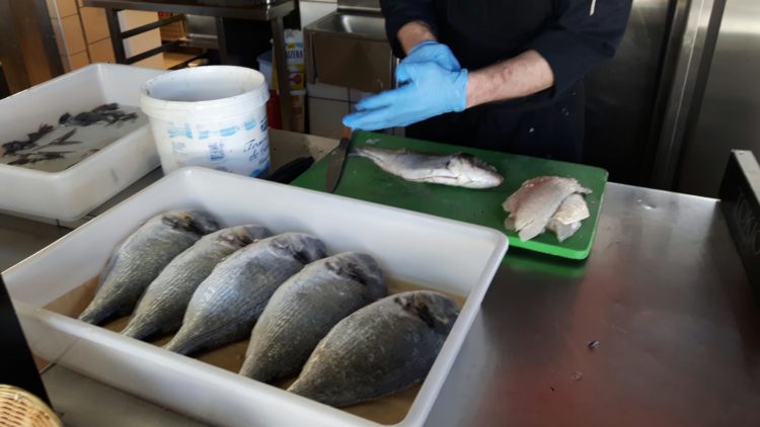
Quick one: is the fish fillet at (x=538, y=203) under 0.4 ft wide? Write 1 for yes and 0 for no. 1
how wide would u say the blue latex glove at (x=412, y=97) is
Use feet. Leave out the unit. 0.4
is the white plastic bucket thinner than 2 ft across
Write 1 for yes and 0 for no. 1
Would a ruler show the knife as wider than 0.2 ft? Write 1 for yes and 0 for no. 0
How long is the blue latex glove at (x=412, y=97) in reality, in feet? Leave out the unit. 0.8
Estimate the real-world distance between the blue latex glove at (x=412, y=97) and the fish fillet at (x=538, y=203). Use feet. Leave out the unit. 1.0
